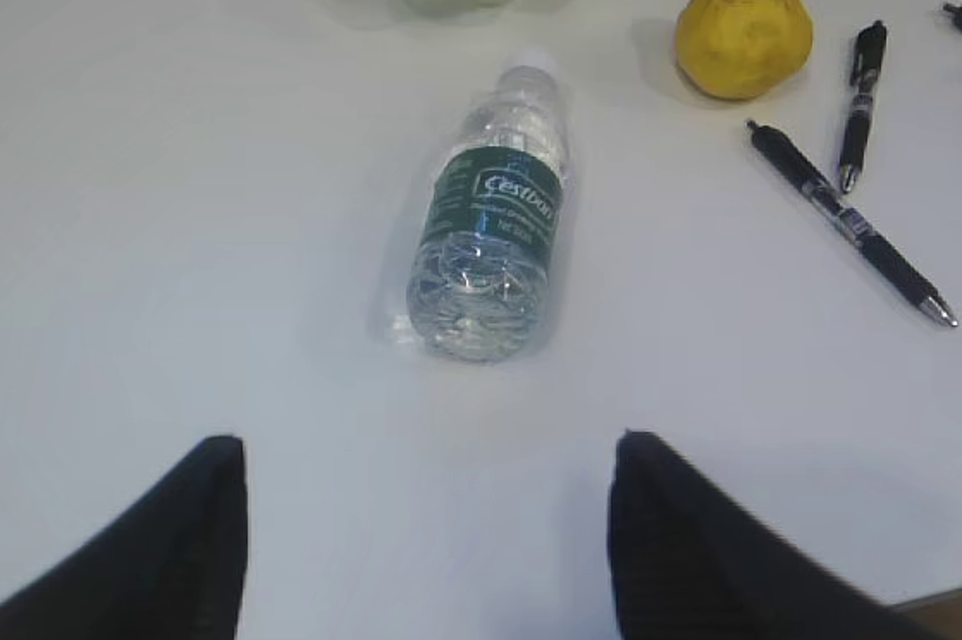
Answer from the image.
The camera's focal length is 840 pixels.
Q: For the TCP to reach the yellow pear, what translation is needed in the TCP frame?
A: It needs 16.8 centimeters right, 3.4 centimeters up and 35.8 centimeters forward.
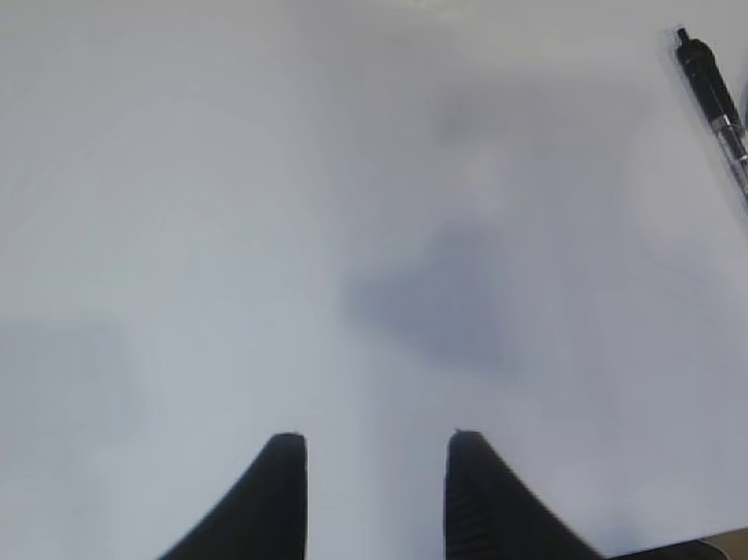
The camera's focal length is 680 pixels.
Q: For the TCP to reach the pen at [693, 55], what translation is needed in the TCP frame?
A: It needs 16.4 centimeters right, 6.5 centimeters up and 27.2 centimeters forward.
